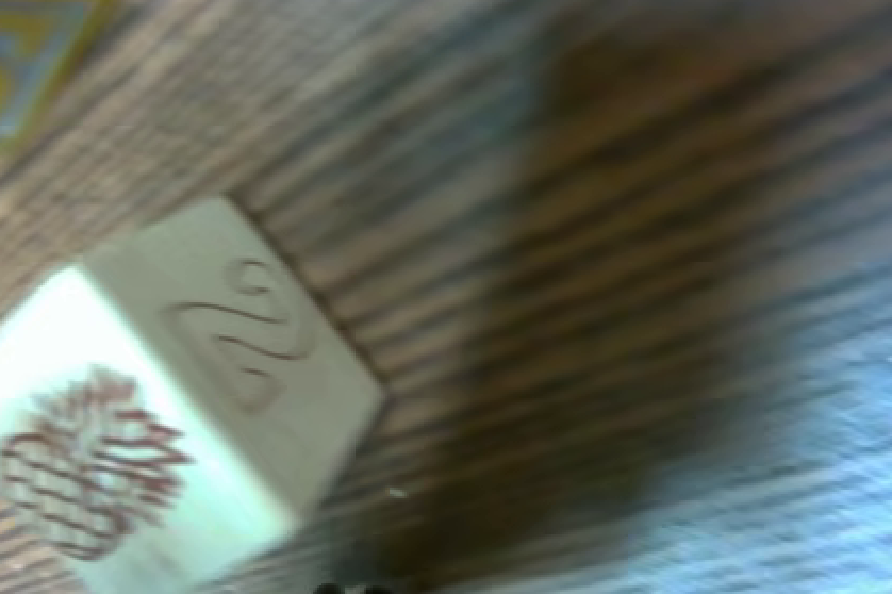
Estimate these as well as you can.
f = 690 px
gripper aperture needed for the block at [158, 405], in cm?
3.9 cm
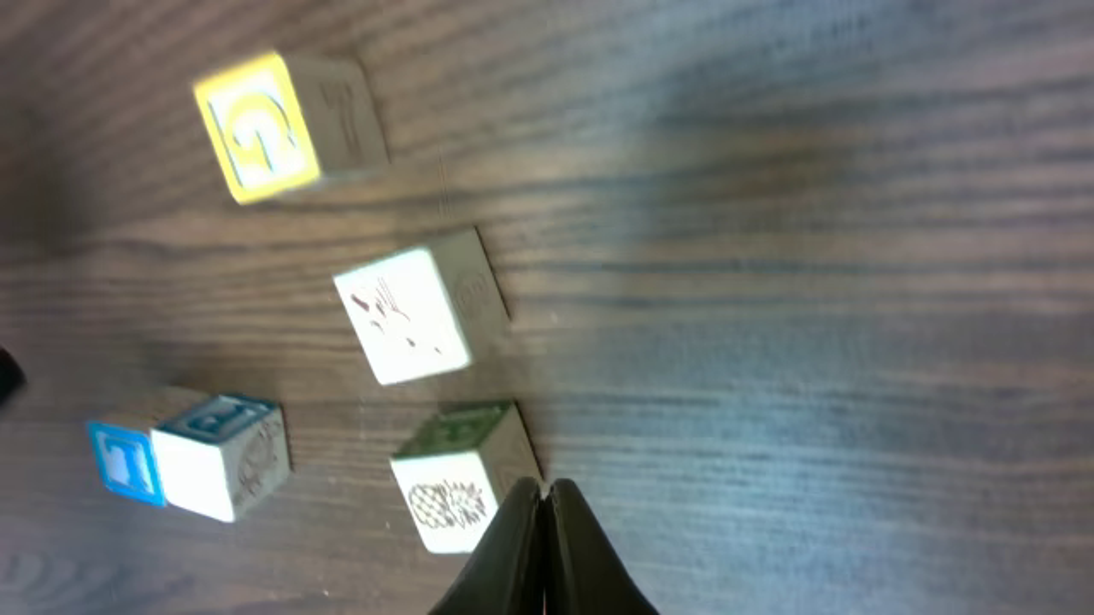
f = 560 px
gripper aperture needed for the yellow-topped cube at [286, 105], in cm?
4.1 cm
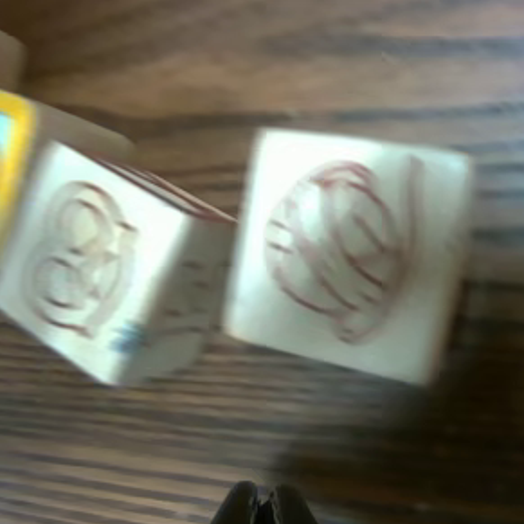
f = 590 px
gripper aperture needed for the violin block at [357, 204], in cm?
3.0 cm
